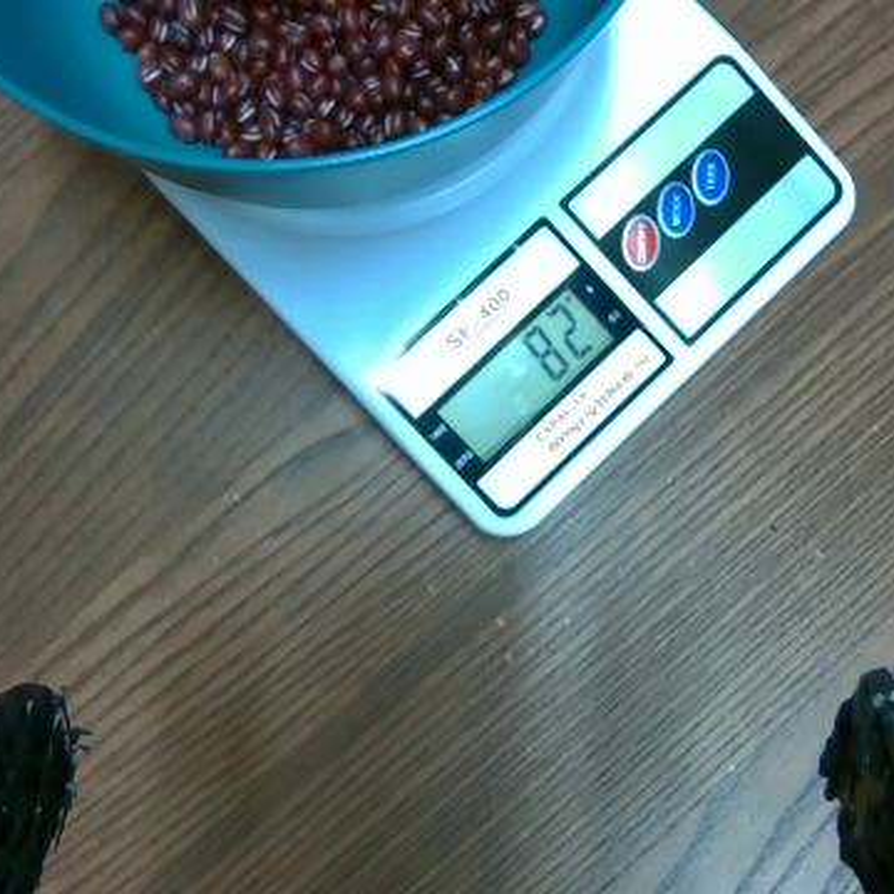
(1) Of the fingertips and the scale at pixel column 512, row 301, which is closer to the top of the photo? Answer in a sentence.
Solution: The scale at pixel column 512, row 301 is nearer the top of the photo than the fingertips.
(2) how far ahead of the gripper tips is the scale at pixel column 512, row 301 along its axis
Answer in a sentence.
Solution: Looking down the gripper's axis, the fingertips are behind the scale at pixel column 512, row 301 by 15.1 cm.
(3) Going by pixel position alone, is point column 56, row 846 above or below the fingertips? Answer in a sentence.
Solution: Point column 56, row 846 appears below the fingertips in the photo.
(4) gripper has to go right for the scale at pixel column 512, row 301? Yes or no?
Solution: yes
